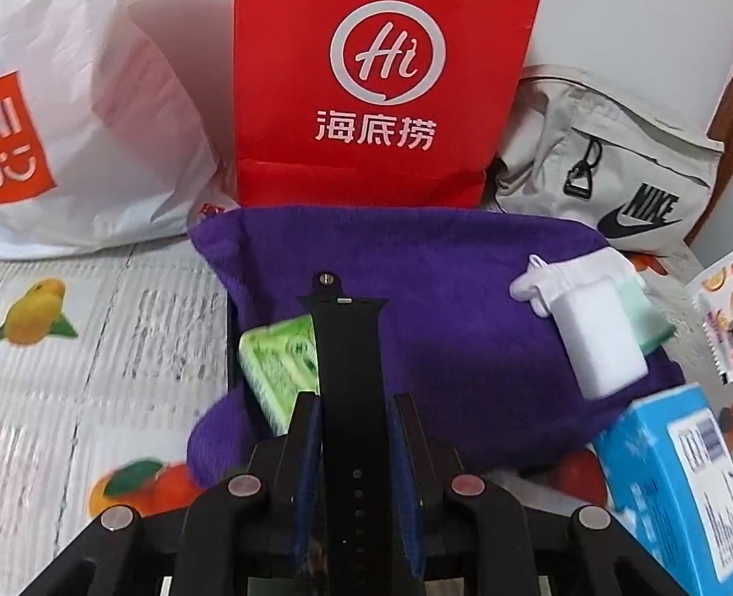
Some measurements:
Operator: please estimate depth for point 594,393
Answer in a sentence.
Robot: I'd estimate 260mm.
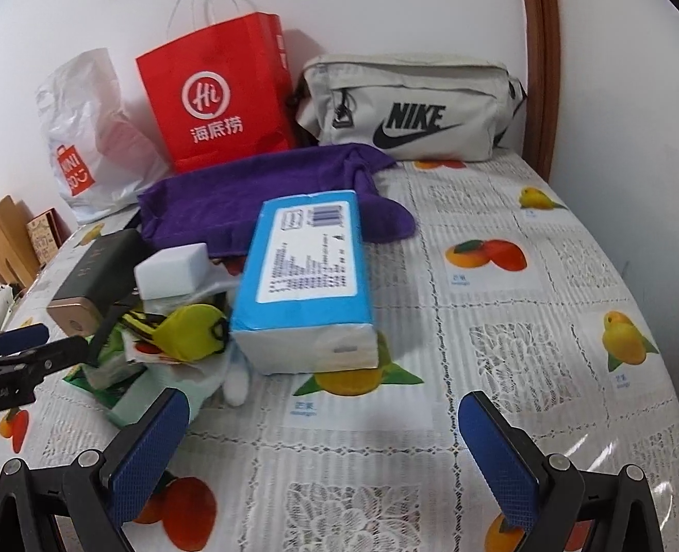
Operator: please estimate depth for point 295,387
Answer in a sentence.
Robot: I'd estimate 211mm.
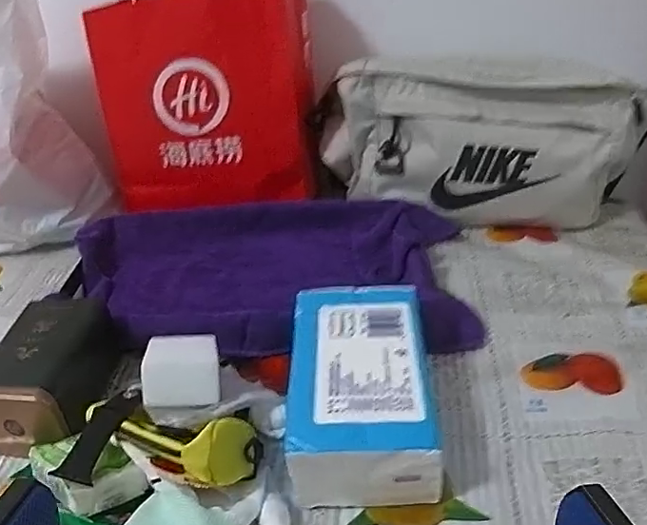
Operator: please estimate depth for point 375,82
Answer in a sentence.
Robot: I'd estimate 608mm.
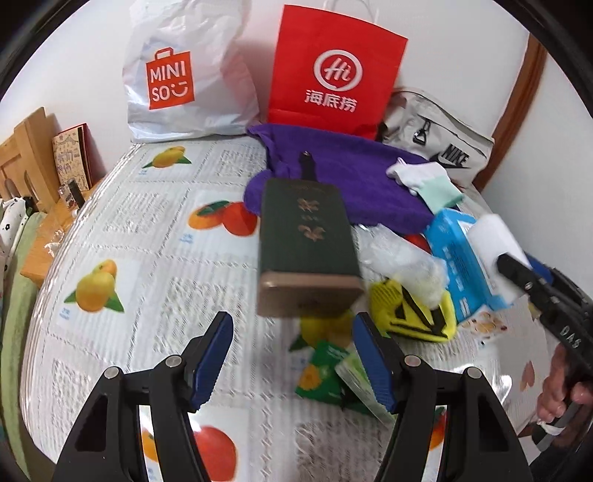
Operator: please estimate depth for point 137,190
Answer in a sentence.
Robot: I'd estimate 260mm.
